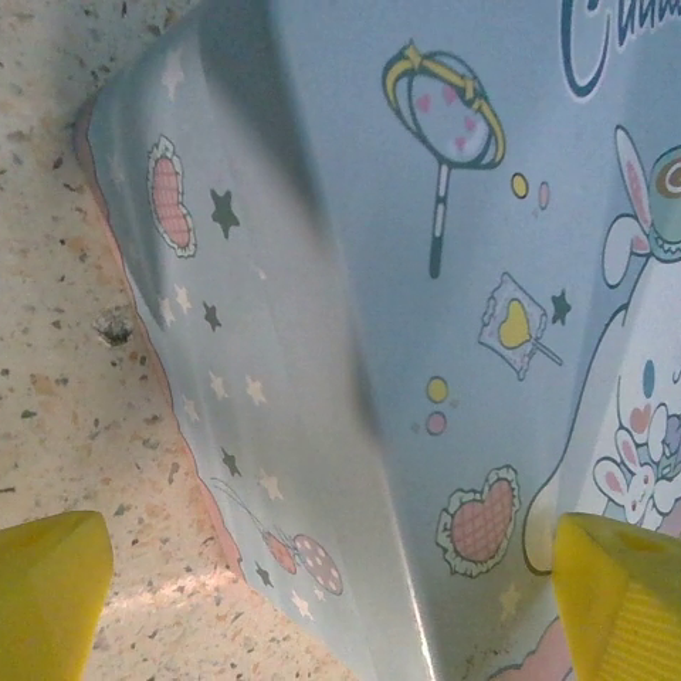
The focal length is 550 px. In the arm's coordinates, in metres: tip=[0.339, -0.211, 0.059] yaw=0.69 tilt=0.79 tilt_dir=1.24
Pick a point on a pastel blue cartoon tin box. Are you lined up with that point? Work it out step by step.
Pastel blue cartoon tin box: at (447, 247)
Where the gripper would land, going straight down: (326, 542)
Error right in the image ≈ -0.005 m (measured parallel to the ground, though from here the point appears right of the landing spot)
Error up in the image ≈ 0.047 m
Image right, in the arm's axes = (cos(yaw), sin(yaw)) = (cos(0.69), sin(0.69)) = (0.771, 0.637)
Image up, in the arm's axes = (-sin(yaw), cos(yaw)) = (-0.637, 0.771)
Move = error right × image right + error up × image up = -0.005 × (0.771, 0.637) + 0.047 × (-0.637, 0.771) = (-0.034, 0.033) m
Target = tip + move = (0.339, -0.211) + (-0.034, 0.033) = (0.305, -0.178) m
Length of the move = √((-0.034)² + 0.033²) = 0.047 m
Lined up (within 0.02 m)? 0.047 ≥ 0.02, so no
